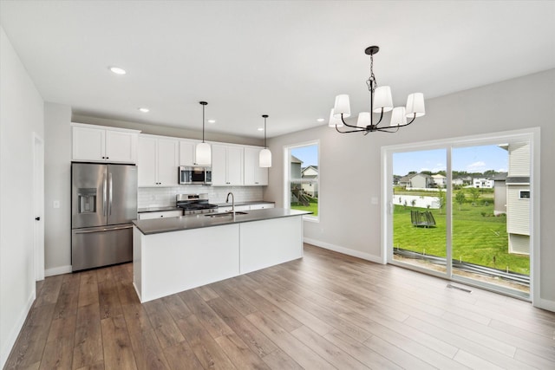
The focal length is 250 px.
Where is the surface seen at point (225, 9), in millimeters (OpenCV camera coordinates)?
(-373, -1271, 1778)

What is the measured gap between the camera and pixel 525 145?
301 centimetres

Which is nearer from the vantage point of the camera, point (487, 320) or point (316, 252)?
point (487, 320)

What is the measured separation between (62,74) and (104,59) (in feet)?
2.63

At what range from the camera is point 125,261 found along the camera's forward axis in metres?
4.37

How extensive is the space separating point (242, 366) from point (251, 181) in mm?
4891

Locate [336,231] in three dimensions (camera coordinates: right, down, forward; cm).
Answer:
(123, 97, 510)

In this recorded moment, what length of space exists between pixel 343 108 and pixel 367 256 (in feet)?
10.6

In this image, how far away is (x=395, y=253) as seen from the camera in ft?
14.1

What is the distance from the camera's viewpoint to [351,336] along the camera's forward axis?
2281 mm

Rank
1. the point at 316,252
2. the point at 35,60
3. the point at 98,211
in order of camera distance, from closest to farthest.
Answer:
the point at 35,60 → the point at 98,211 → the point at 316,252

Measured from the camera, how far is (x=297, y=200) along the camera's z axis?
6.25 m

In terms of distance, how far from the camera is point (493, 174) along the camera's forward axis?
3.28 meters

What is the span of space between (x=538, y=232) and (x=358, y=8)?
3.18m

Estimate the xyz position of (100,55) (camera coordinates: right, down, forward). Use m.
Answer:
(-1.75, -1.28, 2.43)

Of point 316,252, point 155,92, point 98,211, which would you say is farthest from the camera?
point 316,252

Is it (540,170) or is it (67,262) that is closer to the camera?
(540,170)

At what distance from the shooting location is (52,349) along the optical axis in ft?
6.93

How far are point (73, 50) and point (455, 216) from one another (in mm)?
5016

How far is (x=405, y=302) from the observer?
2922 mm

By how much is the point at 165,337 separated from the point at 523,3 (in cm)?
391

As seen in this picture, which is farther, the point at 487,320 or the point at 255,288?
the point at 255,288

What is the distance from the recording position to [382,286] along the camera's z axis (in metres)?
3.39
